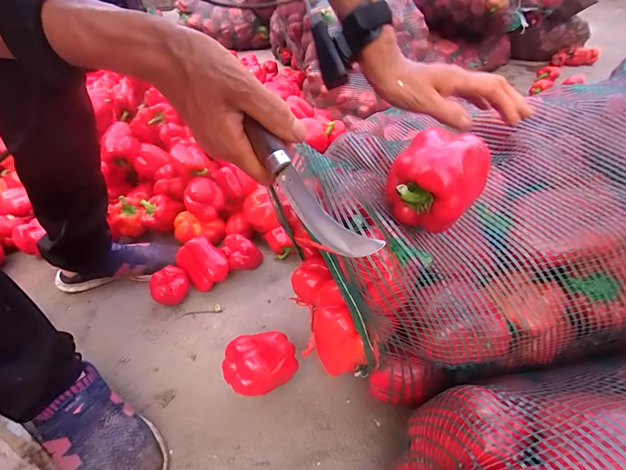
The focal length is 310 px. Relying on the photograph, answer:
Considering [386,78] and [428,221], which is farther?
[386,78]

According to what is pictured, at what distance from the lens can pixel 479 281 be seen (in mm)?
300

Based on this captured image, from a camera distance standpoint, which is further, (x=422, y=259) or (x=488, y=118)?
(x=488, y=118)

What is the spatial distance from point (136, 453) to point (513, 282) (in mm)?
463

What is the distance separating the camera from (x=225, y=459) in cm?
39.9

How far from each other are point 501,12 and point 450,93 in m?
1.550

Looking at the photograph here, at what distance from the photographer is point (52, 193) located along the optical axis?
1.545ft

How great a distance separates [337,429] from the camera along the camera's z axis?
0.426 metres

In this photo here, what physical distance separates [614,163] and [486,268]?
0.174 meters

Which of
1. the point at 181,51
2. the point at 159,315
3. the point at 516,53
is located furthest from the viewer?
the point at 516,53

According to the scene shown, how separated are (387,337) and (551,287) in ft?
0.525

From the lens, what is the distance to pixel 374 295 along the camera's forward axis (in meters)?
0.283

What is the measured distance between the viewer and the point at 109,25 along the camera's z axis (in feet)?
0.632

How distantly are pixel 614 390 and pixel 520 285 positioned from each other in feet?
0.322

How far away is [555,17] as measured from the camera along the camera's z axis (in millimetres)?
1978

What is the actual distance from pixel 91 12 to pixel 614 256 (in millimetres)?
456

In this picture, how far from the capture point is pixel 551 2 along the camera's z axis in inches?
66.81

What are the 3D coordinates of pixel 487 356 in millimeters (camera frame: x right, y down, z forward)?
(163, 113, 294)

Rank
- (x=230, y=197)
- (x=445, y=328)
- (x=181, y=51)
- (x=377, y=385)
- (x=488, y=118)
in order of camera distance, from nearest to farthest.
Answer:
(x=181, y=51) < (x=445, y=328) < (x=377, y=385) < (x=488, y=118) < (x=230, y=197)

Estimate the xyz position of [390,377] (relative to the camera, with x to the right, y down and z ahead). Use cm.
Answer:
(9.1, 16.7, 36.8)

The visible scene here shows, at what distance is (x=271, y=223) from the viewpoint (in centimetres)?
64.7

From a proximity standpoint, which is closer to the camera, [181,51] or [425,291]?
[181,51]

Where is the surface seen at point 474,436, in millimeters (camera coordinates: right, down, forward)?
(125, 156, 244)
